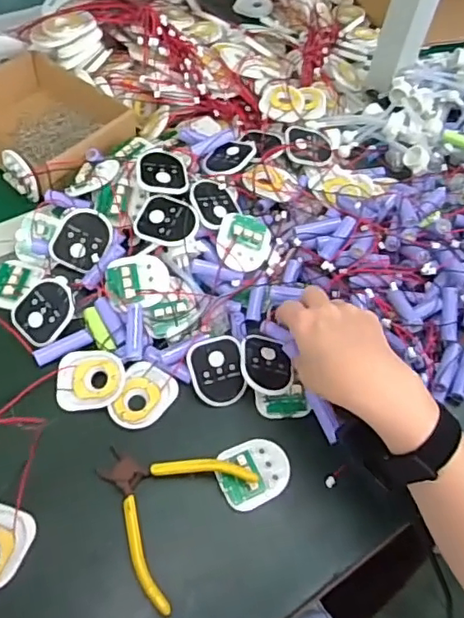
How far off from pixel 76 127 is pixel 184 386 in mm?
351

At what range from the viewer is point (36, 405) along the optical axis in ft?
1.602

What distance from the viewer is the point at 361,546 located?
445 mm

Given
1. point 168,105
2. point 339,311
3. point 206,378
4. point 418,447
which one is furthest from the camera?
point 168,105

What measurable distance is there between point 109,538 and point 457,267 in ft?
1.226

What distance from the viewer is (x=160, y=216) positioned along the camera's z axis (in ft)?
1.758

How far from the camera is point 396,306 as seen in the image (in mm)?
501

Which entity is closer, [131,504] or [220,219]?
[131,504]

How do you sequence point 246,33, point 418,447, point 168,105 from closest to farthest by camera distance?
1. point 418,447
2. point 168,105
3. point 246,33

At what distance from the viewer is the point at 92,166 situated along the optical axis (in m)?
0.580

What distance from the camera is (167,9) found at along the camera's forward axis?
28.55 inches

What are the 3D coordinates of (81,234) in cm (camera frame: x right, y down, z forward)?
(-13.9, -7.0, 53.5)

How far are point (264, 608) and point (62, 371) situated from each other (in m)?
0.244

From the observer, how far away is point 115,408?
488mm

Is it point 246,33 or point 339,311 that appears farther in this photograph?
point 246,33

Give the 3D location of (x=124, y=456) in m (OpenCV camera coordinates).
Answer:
(-0.085, 0.117, 0.470)

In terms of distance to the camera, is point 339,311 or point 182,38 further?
point 182,38

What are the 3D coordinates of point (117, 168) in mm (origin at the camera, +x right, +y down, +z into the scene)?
(-115, -141, 573)

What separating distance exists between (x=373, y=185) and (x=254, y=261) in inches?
7.25

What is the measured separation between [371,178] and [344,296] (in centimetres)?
17.4

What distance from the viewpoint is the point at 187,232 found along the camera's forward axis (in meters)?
0.520

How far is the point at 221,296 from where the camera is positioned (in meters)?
0.537

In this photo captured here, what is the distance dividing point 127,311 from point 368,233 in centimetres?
23.3
